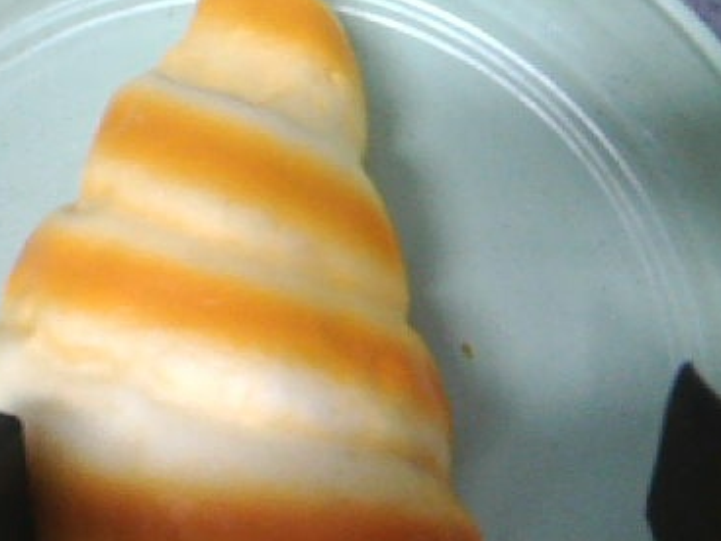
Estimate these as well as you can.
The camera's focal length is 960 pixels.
- In this picture, how far from the camera is point (208, 126)?
- approximately 143 mm
- How far is point (214, 298) from me, looking through this camera?
- approximately 129 mm
- Estimate, in the real 3D scene, the distance from point (447, 124) to point (269, 222).
- approximately 52 mm
